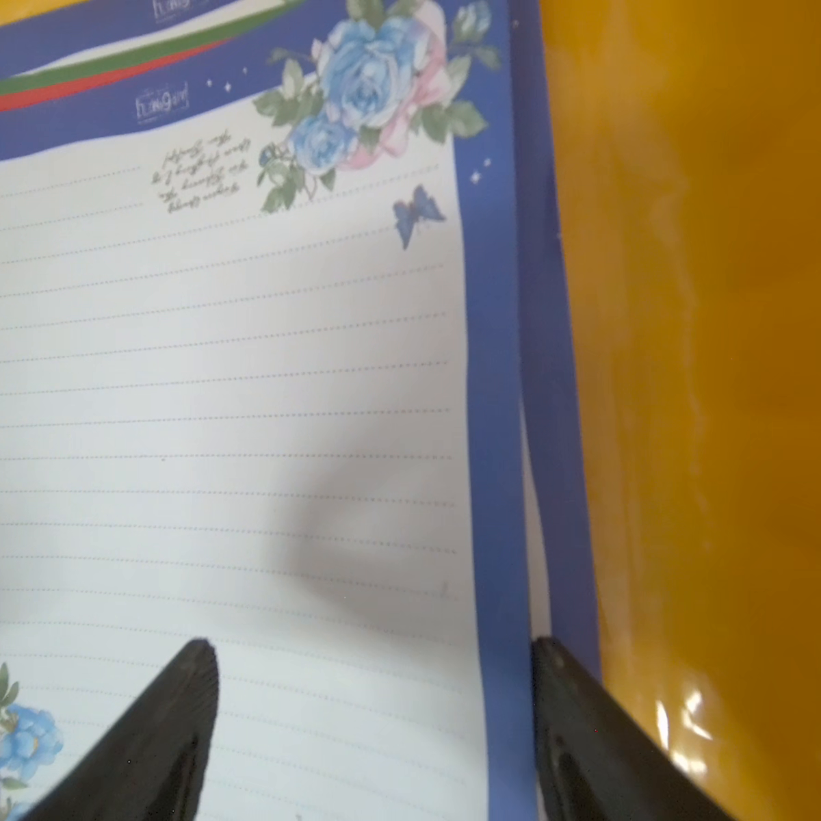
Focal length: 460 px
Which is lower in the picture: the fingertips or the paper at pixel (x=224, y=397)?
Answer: the fingertips
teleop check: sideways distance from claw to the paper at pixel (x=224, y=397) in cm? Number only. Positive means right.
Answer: -3.5
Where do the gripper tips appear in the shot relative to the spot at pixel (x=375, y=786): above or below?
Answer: above
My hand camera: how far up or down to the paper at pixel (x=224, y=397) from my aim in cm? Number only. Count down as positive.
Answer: -3.7
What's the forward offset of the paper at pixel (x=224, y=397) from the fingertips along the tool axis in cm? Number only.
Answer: 4.3
